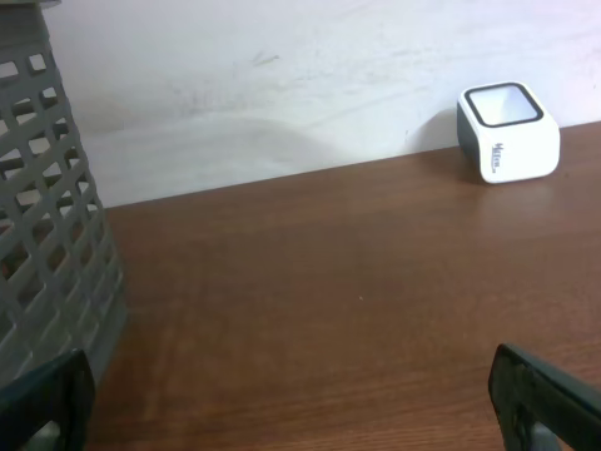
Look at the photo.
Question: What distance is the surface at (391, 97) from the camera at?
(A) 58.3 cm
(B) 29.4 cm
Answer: (A) 58.3 cm

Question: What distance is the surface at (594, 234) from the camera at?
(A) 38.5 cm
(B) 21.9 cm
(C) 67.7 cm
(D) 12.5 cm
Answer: (A) 38.5 cm

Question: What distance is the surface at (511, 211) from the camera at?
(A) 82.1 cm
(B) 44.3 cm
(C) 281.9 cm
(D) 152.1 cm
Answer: (B) 44.3 cm

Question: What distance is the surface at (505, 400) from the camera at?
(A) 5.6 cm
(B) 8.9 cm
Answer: (B) 8.9 cm

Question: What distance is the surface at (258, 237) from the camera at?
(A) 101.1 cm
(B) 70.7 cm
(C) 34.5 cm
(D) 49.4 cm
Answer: (D) 49.4 cm

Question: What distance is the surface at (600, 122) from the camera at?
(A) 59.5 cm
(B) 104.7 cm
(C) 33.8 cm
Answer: (A) 59.5 cm

